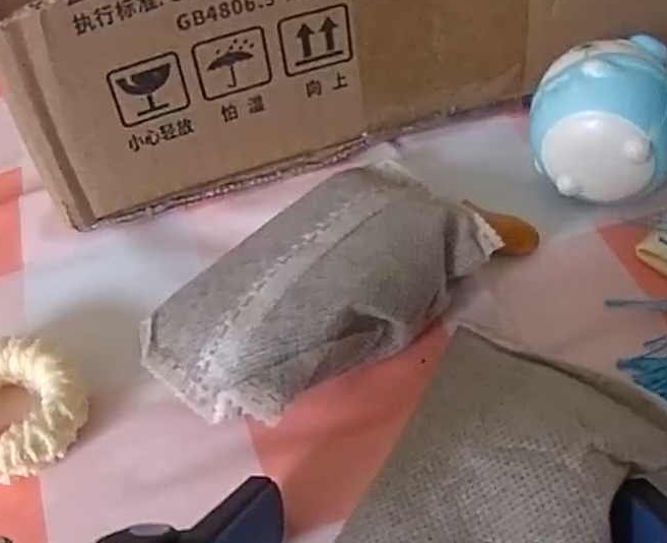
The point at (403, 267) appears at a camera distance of 17.9 cm.
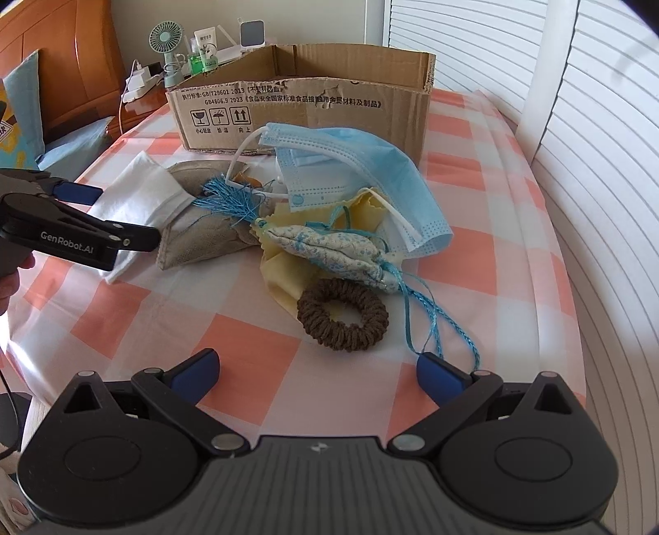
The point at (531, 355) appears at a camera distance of 15.0 cm.
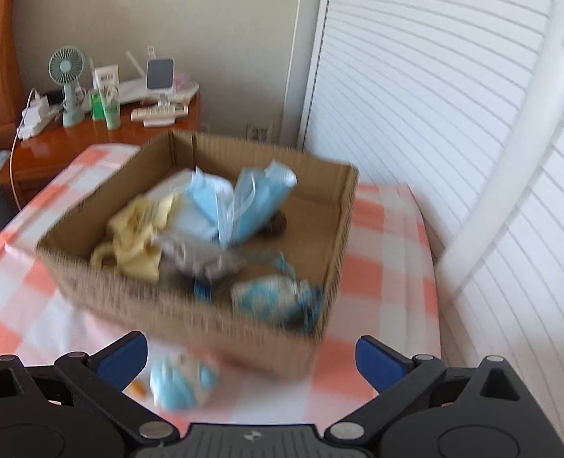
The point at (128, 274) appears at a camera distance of 26.9 cm.
